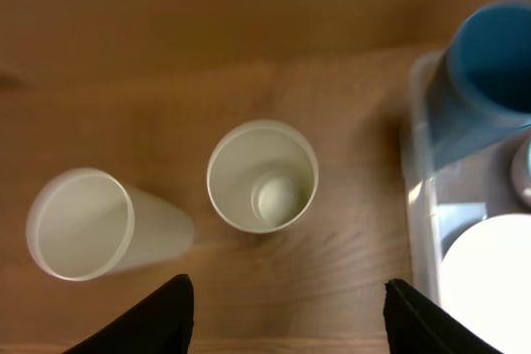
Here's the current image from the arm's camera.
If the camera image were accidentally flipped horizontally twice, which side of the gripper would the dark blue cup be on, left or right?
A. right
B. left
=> A
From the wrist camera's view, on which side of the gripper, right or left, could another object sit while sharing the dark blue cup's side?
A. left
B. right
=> B
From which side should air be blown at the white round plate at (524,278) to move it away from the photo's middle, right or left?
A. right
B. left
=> B
